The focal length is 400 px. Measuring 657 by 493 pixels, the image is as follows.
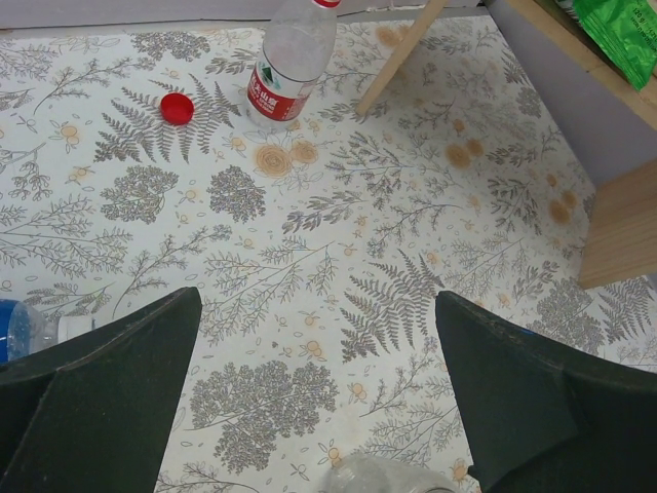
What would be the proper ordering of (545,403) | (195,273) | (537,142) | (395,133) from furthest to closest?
(537,142) > (395,133) > (195,273) > (545,403)

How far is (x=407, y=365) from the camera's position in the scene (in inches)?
16.29

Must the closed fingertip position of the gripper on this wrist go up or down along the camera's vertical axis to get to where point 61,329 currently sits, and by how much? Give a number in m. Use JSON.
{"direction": "down", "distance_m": 0.037}

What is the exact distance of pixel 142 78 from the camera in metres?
0.41

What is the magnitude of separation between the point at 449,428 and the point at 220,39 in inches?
19.58

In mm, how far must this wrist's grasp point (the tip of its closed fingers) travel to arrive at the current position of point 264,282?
245

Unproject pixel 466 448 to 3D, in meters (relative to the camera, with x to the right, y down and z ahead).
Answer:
(0.149, 0.202, 0.407)

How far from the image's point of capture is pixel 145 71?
1.368ft

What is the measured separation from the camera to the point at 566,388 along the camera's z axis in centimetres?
7.0

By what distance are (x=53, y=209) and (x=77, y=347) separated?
31.1 cm

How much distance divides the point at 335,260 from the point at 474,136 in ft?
1.01

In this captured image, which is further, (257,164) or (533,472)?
(257,164)

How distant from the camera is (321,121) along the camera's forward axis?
0.48m

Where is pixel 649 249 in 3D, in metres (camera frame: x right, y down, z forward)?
(0.398, -0.001, 0.481)

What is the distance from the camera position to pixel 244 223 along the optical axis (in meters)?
0.40

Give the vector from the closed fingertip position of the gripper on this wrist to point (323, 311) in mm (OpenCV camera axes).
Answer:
(5, 43, 250)

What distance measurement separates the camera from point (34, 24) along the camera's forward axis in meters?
0.40

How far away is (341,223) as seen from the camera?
1.450 ft

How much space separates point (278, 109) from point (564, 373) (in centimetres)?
38.7

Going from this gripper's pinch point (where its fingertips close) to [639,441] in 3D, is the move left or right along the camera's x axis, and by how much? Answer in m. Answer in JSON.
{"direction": "right", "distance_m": 0.045}

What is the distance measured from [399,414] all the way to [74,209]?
35.5 cm

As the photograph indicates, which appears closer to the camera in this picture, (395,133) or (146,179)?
(146,179)

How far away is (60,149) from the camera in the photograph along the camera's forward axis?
36.0 centimetres

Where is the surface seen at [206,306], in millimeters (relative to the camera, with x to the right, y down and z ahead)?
(-102, 50, 361)

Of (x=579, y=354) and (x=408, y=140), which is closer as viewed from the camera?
(x=579, y=354)

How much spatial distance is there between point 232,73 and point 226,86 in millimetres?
22

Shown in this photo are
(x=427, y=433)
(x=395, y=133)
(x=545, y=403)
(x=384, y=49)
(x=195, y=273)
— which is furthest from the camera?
(x=384, y=49)
